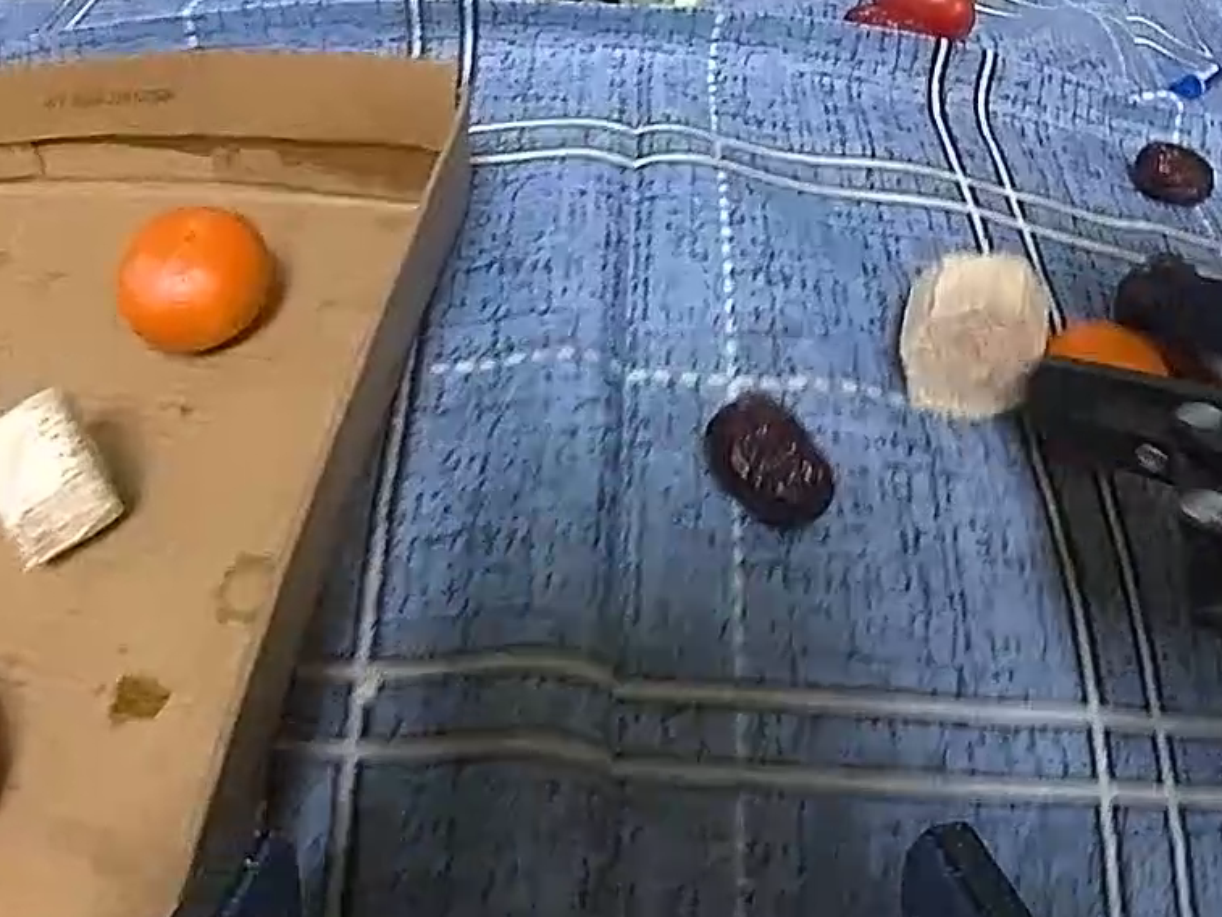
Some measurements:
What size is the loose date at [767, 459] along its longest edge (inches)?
1.1 in.

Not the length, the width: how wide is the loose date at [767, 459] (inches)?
0.8 in.

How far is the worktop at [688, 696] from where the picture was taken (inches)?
6.7 in.

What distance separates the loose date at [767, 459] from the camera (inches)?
7.3 in.

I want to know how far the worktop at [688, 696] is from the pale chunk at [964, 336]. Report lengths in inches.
3.7 in.

